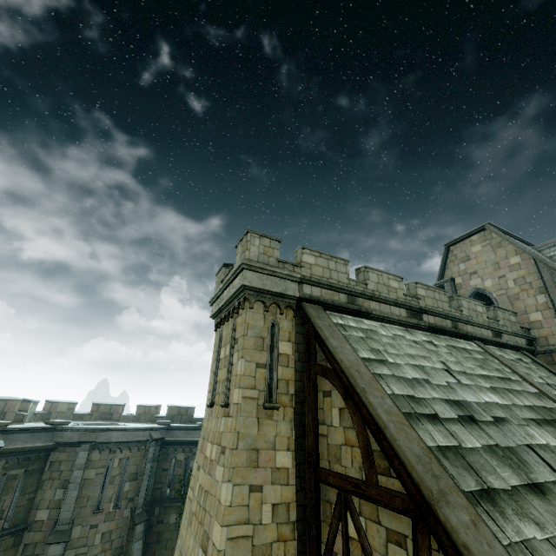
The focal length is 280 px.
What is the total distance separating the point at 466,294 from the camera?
64.1 ft

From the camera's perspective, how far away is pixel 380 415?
570 cm

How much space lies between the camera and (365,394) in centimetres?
614

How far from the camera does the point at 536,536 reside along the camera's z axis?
4.66m

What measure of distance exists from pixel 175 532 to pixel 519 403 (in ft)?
71.0

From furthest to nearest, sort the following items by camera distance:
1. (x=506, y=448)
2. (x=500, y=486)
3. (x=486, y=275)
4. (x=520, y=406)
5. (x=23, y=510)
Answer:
1. (x=486, y=275)
2. (x=23, y=510)
3. (x=520, y=406)
4. (x=506, y=448)
5. (x=500, y=486)

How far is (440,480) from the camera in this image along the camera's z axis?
15.6 feet

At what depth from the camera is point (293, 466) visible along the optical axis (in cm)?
741

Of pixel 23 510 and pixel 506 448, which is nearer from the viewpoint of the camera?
pixel 506 448

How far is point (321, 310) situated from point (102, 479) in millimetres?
17153

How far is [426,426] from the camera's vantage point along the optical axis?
20.2 feet

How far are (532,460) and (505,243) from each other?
15.8m

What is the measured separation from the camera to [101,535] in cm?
1545

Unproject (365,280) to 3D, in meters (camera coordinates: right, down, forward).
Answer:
(3.53, 0.09, 11.25)

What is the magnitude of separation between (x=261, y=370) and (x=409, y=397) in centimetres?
397

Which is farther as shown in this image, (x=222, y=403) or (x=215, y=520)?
(x=222, y=403)

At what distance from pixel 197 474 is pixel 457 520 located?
24.5 ft

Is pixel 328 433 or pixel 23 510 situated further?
pixel 23 510

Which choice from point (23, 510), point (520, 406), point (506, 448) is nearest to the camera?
point (506, 448)

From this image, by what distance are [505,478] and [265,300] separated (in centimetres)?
688

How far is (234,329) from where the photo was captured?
29.5ft

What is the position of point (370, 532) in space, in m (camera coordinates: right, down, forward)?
(1.82, 5.02, 5.48)

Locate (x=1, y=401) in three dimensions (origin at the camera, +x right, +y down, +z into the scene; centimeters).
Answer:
(-1667, 746, 1675)
